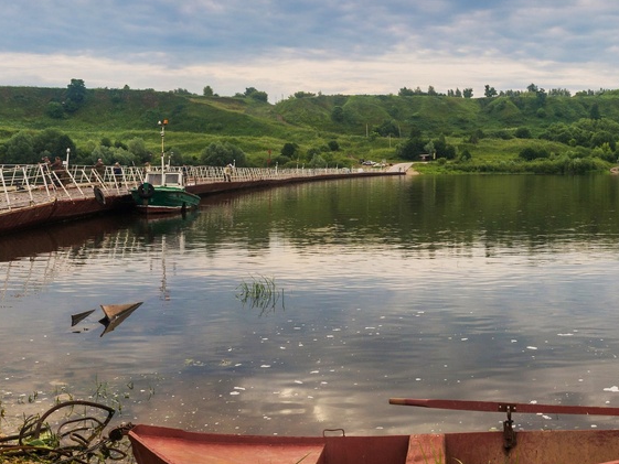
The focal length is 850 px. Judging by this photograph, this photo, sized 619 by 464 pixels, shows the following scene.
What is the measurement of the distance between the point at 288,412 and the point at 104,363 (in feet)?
14.4

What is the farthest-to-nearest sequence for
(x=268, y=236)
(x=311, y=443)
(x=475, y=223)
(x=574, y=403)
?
(x=475, y=223) > (x=268, y=236) > (x=574, y=403) > (x=311, y=443)

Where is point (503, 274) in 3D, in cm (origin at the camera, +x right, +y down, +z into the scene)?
(624, 139, 2771)

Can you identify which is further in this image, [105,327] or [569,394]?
[105,327]

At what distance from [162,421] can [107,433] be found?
4.34ft

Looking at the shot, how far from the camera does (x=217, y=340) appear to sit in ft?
58.2

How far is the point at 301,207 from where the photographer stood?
65559mm

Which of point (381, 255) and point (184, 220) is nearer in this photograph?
point (381, 255)

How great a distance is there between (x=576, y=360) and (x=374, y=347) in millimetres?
3841

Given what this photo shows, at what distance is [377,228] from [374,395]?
32.8 metres

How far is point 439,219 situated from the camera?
52999mm

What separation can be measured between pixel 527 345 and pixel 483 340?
93cm

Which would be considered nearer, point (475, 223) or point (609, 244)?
point (609, 244)

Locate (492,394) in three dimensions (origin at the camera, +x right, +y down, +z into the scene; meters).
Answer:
(2.97, 2.64, 13.97)

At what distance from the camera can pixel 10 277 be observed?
25.8m

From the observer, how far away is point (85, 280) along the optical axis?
26.0 metres

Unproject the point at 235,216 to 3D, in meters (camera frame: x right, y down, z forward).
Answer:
(-4.95, -1.01, 56.06)

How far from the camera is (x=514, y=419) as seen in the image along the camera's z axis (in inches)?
501

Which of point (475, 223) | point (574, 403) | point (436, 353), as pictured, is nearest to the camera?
point (574, 403)

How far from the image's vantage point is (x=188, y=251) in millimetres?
34932

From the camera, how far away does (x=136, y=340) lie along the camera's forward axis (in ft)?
57.2

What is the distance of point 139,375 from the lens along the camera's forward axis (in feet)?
47.8

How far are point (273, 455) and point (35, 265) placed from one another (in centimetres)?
2272
